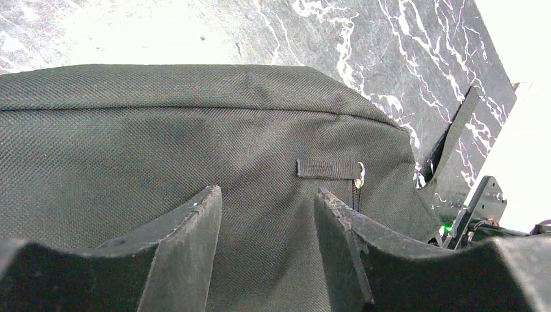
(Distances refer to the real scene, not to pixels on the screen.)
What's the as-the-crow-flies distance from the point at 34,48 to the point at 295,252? 19.5 cm
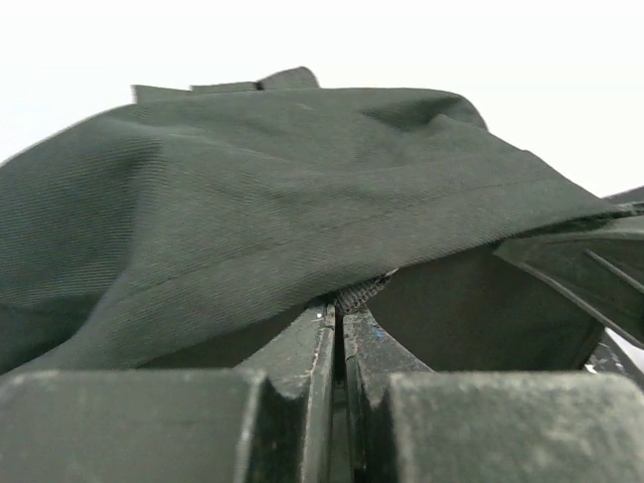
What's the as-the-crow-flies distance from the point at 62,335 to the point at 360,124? 12.1 cm
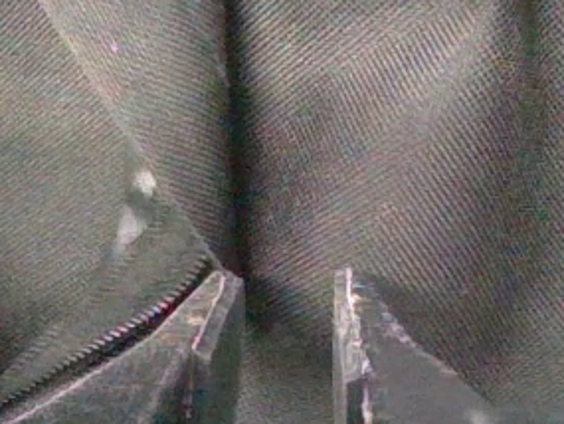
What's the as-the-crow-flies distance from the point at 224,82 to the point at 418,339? 5.6 cm
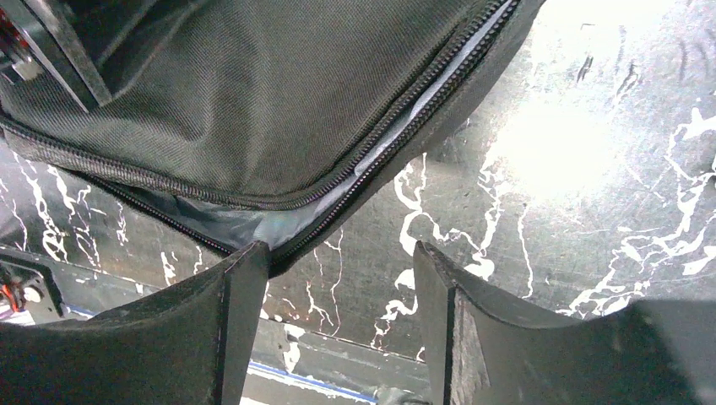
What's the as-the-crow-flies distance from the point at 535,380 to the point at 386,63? 11.2 cm
